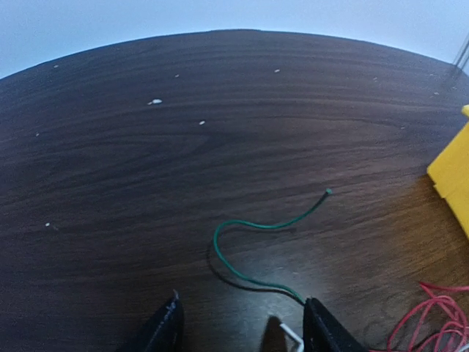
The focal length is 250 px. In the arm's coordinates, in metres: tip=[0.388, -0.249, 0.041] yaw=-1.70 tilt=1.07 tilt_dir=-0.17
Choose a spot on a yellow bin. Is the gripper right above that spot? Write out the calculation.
Yellow bin: pixel (448, 171)
Where the gripper would land: (238, 318)
Error right in the picture ≈ 0.176 m
Error up in the picture ≈ 0.091 m
Picture right, in the arm's axes = (cos(yaw), sin(yaw)) = (cos(-1.70), sin(-1.70)) = (-0.129, -0.992)
Picture up, in the arm's axes = (-sin(yaw), cos(yaw)) = (0.992, -0.129)
Move = error right × picture right + error up × picture up = 0.176 × (-0.129, -0.992) + 0.091 × (0.992, -0.129) = (0.068, -0.186) m
New position = tip + move = (0.388, -0.249) + (0.068, -0.186) = (0.456, -0.435) m
Length of the move = √(0.068² + (-0.186)²) = 0.198 m
Lined up (within 0.02 m)? 0.198 ≥ 0.02, so no
